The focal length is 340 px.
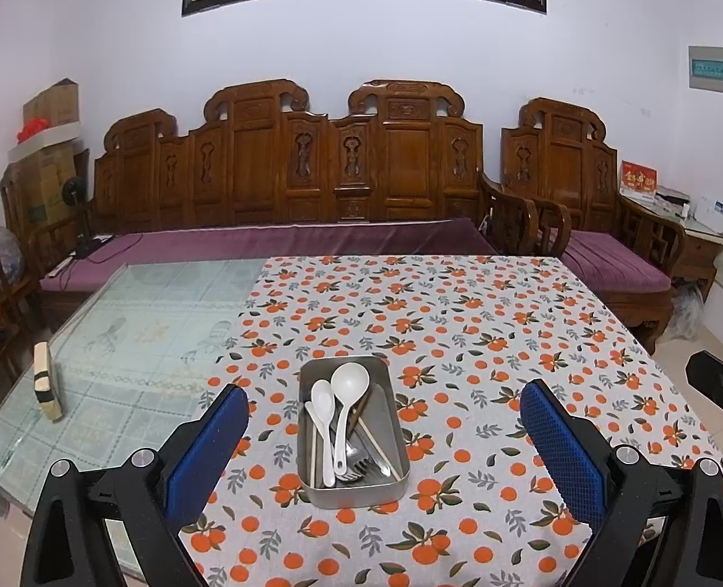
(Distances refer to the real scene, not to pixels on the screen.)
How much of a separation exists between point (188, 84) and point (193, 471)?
1829 mm

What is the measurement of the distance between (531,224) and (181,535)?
3.563 ft

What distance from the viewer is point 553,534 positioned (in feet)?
0.878

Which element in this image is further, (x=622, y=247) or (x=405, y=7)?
(x=622, y=247)

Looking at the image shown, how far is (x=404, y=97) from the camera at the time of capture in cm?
131.5

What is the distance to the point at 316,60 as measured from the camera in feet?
4.149

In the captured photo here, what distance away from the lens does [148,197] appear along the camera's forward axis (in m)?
1.468

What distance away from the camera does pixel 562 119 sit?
4.217 ft

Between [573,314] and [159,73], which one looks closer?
[573,314]

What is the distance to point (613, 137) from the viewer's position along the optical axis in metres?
1.290

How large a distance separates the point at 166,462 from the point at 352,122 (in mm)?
1526

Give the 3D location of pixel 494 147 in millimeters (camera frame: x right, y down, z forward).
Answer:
(620, -694, 1414)

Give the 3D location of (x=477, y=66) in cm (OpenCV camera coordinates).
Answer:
(51.7, -105.0, 124.2)

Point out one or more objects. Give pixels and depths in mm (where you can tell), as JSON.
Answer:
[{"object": "large white spoon", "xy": [349, 388], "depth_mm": 459}, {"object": "small block", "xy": [45, 383]}, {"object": "rectangular metal tray", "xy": [354, 492], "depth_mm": 311}, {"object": "glass-topped table", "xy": [127, 334]}, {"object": "carved wooden bench", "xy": [298, 173], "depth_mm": 1437}, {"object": "small white spoon", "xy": [323, 400], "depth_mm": 439}]

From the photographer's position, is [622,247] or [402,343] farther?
[622,247]

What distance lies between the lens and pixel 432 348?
573mm

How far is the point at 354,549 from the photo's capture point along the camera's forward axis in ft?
0.938

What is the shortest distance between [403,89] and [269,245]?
2.933 ft
